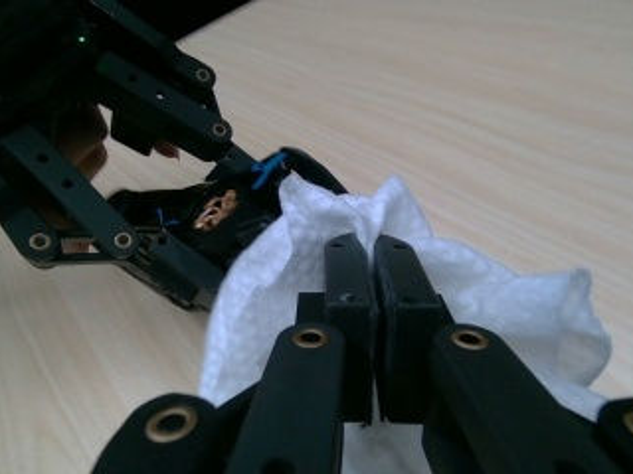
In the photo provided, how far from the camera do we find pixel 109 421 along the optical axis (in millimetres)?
199

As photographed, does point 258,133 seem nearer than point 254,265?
No

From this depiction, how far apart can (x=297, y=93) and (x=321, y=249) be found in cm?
27.9

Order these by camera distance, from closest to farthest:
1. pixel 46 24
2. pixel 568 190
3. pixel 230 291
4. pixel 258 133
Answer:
pixel 230 291 → pixel 46 24 → pixel 568 190 → pixel 258 133

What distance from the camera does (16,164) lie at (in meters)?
0.13

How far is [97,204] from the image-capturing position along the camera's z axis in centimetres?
13.4

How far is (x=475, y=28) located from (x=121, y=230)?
35.6 cm

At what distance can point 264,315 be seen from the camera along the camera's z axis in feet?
0.34

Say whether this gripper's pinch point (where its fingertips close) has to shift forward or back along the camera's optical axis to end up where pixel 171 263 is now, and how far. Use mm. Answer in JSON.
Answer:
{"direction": "forward", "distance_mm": 31}

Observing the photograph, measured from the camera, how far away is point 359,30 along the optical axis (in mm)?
420

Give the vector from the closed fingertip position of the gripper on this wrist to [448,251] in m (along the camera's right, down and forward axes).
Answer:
(0.029, -0.002, 0.016)

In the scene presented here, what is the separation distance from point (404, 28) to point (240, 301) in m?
0.38

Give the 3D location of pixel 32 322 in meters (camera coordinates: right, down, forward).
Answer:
(-0.167, 0.051, 0.254)

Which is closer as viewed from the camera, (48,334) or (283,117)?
(48,334)

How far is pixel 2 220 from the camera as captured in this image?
4.90 inches

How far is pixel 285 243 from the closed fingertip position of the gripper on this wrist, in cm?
1.9

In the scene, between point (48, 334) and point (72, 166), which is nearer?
point (72, 166)

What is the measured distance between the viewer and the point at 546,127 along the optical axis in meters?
0.26

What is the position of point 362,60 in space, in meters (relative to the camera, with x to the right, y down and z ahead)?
(0.041, -0.156, 0.377)

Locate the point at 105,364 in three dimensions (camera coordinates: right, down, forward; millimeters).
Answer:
(-108, 66, 222)

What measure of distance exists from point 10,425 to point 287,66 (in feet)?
1.12

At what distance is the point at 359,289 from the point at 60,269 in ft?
0.87

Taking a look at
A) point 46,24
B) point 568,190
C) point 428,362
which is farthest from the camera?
point 568,190

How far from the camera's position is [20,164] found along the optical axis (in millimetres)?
130

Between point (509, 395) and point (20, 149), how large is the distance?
143 millimetres

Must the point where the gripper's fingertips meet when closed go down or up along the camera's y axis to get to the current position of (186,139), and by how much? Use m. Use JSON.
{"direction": "up", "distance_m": 0.043}

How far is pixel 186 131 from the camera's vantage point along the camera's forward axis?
0.16 m
